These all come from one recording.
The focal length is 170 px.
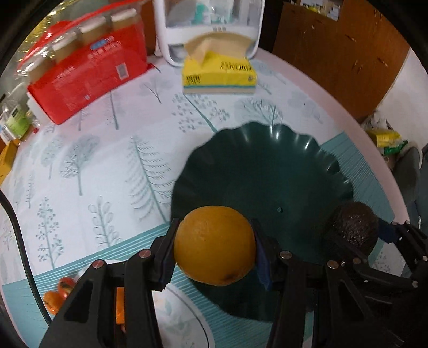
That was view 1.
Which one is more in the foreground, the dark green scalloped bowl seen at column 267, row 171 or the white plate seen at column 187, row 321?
the white plate
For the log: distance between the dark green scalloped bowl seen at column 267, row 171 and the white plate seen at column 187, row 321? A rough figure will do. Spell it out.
twenty centimetres
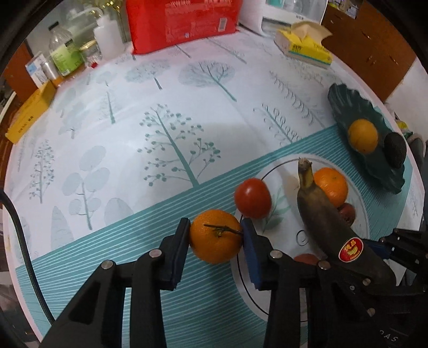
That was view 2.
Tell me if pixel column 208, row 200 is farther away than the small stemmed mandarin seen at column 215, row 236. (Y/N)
Y
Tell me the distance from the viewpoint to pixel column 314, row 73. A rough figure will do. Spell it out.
twenty-six centimetres
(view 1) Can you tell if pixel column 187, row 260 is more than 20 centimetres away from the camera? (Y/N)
N
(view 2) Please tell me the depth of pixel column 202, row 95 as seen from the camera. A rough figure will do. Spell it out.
twenty centimetres
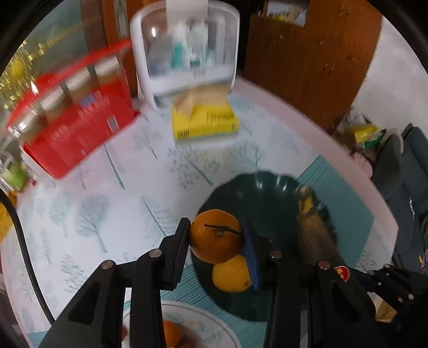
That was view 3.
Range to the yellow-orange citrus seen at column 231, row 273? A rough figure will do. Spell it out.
seventeen centimetres
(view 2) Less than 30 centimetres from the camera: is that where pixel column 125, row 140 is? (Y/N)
Y
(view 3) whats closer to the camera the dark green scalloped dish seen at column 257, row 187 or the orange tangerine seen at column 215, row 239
the orange tangerine
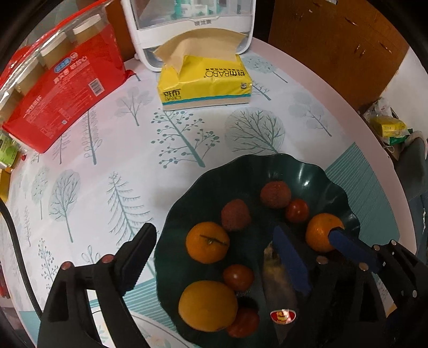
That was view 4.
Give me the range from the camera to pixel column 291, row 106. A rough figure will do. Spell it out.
twenty-four centimetres
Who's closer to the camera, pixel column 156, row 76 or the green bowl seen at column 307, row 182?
the green bowl seen at column 307, row 182
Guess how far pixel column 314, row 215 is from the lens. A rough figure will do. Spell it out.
sixteen centimetres
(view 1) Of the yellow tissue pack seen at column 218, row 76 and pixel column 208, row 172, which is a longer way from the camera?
the yellow tissue pack seen at column 218, row 76
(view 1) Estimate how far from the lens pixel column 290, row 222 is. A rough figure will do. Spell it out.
seventeen centimetres
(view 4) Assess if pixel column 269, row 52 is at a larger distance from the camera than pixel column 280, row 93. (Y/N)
Y
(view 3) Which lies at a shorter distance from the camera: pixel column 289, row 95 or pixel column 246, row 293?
pixel column 246, row 293
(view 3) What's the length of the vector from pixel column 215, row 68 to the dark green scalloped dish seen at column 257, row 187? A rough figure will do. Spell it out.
thirty centimetres
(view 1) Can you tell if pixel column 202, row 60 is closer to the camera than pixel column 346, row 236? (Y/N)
N
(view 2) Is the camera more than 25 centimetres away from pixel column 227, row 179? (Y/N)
N
